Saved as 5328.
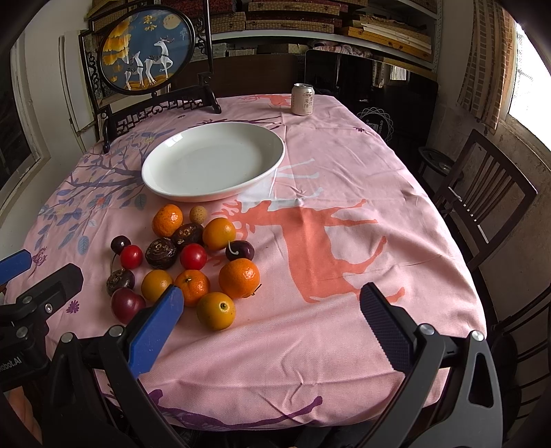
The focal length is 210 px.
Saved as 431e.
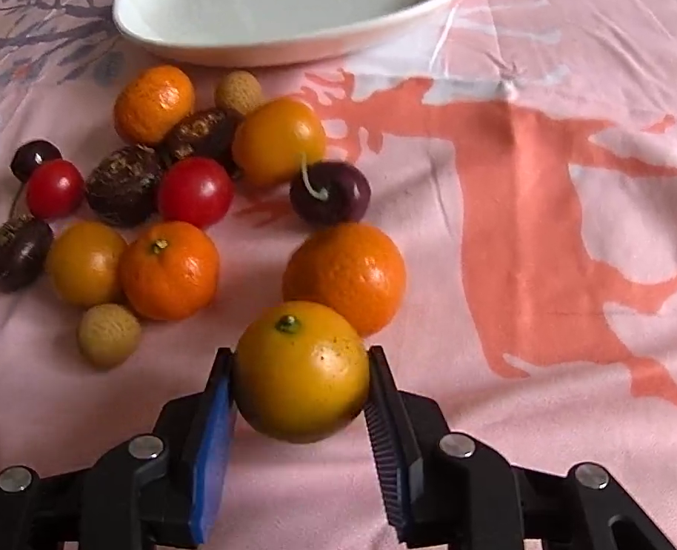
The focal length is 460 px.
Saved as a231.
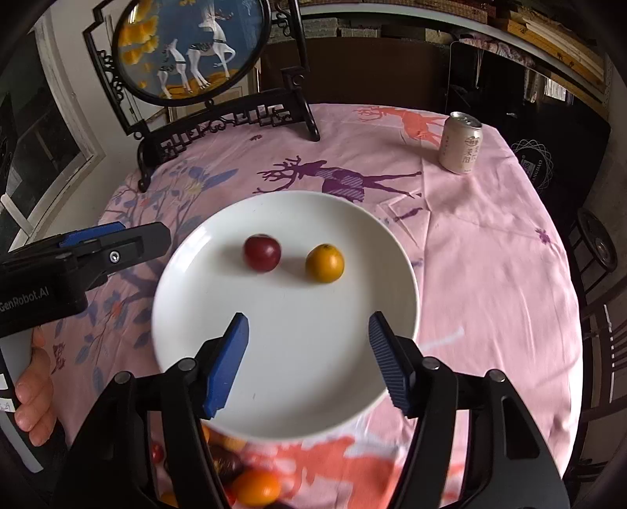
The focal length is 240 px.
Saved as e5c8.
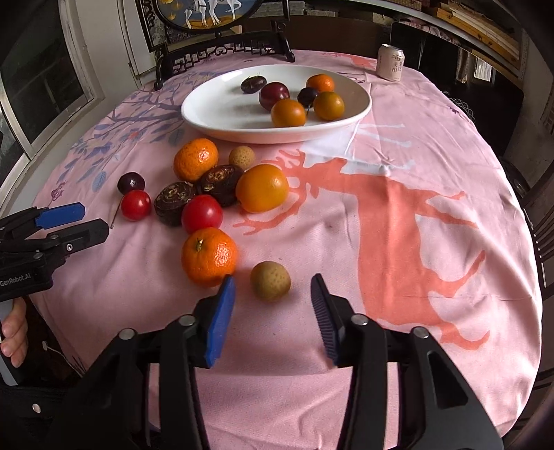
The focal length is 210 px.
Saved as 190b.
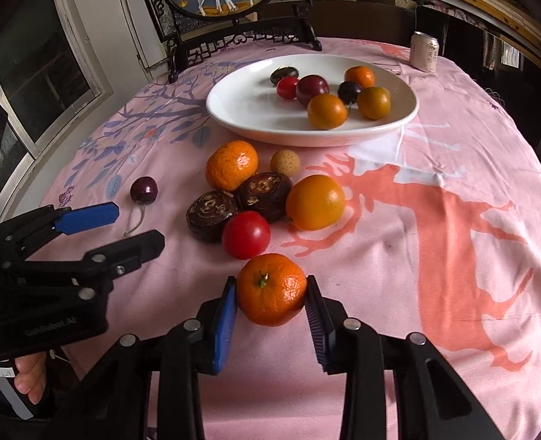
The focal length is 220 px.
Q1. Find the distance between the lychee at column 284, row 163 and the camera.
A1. 0.172 metres.

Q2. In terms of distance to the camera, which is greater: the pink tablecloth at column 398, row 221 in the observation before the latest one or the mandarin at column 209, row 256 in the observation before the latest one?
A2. The pink tablecloth.

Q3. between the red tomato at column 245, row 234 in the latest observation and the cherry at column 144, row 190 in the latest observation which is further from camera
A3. The cherry.

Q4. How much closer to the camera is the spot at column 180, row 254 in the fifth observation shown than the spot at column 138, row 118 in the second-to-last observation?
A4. 0.163 metres.

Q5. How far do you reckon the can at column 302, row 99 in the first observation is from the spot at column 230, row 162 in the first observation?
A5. 0.316 metres.

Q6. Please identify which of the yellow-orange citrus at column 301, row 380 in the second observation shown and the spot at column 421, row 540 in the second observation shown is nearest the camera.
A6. The spot at column 421, row 540 in the second observation shown.

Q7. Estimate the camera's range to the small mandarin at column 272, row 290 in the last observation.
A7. 0.100 metres.

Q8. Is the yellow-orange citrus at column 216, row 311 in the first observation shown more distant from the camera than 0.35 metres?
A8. No.

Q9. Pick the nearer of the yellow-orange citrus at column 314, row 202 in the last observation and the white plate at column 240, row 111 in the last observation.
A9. The yellow-orange citrus.

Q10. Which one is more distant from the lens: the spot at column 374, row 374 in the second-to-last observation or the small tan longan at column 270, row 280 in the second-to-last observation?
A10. The small tan longan at column 270, row 280 in the second-to-last observation.

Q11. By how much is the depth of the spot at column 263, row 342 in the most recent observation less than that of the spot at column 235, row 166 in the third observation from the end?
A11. 0.266 metres.

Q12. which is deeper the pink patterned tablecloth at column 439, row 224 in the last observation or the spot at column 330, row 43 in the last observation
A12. The spot at column 330, row 43 in the last observation.

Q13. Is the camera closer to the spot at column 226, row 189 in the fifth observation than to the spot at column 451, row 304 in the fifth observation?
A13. No.

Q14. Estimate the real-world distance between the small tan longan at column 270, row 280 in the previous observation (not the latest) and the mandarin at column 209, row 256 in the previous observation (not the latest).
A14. 0.040 metres.

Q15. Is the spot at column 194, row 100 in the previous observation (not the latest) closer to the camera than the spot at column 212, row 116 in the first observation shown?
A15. Yes.

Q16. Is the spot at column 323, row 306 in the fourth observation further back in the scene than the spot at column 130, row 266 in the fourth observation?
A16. No.

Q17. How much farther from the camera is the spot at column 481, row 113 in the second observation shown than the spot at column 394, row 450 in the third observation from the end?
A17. 0.065 metres.

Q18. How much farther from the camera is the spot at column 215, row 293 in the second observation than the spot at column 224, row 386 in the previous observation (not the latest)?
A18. 0.079 metres.

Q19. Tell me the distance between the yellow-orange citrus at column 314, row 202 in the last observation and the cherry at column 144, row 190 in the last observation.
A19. 0.155 metres.

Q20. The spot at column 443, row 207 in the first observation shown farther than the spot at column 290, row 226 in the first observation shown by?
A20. 0.403 metres.

